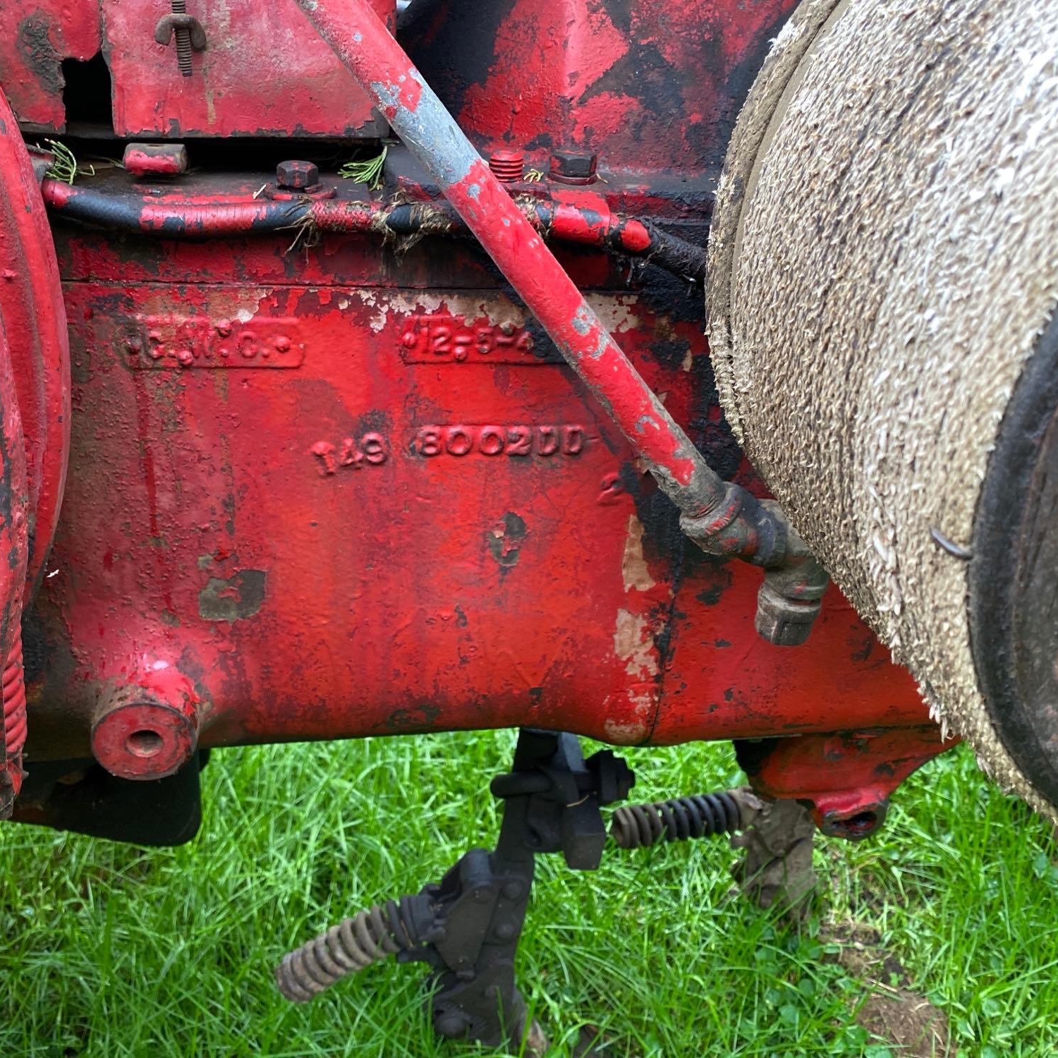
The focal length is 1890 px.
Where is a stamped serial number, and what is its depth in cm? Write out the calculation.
Location: (452, 443)
Edge pixels: (311, 451), (585, 434)
Apparent size = √((585 - 311)² + (451 - 434)²) = 275 px
True size ≈ 16.2 cm
Distance from the camera = focal length · true size / apparent size = 1890 · 16.2 / 275 = 111.3 cm
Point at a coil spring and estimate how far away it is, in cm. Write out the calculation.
Location: (341, 952)
Edge pixels: (278, 989), (400, 915)
Apparent size = √((400 - 278)² + (989 - 915)²) = 143 px
True size ≈ 11.1 cm
Distance from the camera = focal length · true size / apparent size = 1890 · 11.1 / 143 = 146.7 cm
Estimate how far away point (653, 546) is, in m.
1.164
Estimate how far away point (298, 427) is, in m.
1.091
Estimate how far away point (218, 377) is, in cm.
107.4
